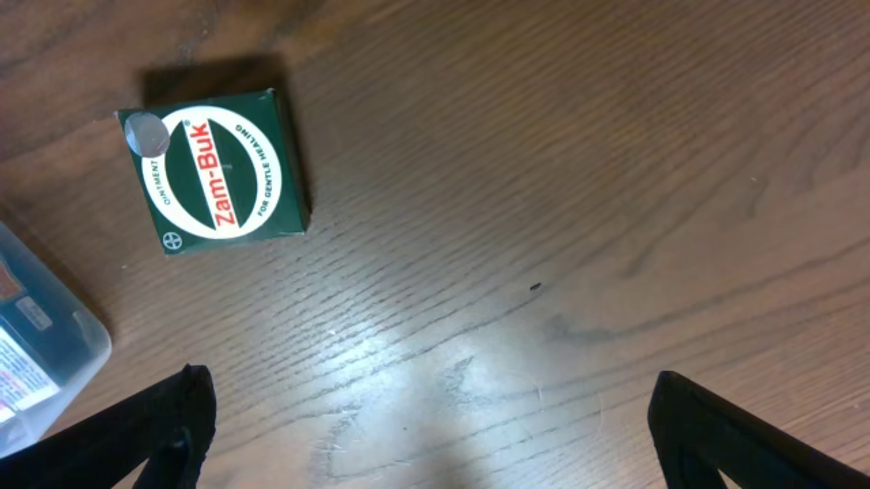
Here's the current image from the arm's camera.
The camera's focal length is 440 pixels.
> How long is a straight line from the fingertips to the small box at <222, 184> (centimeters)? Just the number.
13.7
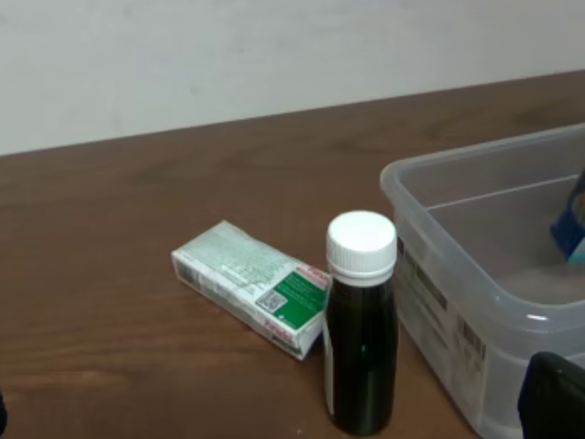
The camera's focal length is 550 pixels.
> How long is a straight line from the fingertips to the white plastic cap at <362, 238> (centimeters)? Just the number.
14.1
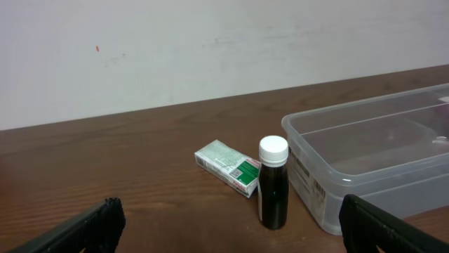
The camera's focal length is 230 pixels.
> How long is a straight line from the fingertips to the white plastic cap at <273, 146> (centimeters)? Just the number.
14.2
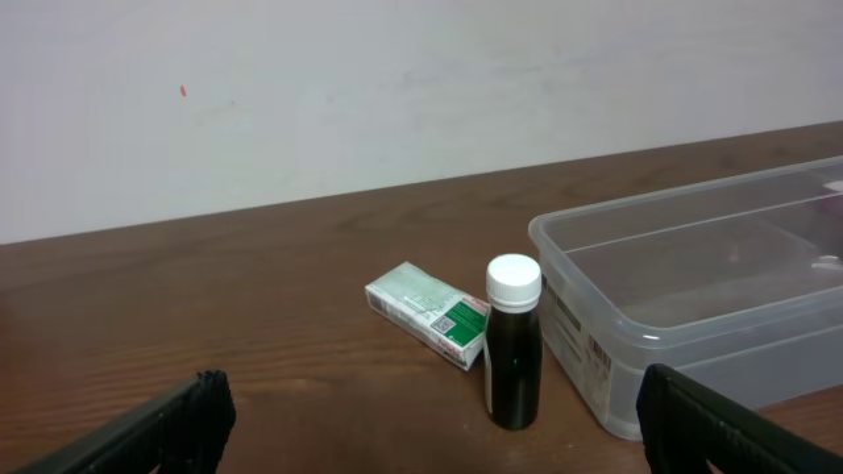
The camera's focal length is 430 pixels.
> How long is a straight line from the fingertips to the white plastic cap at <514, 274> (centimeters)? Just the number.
14.2
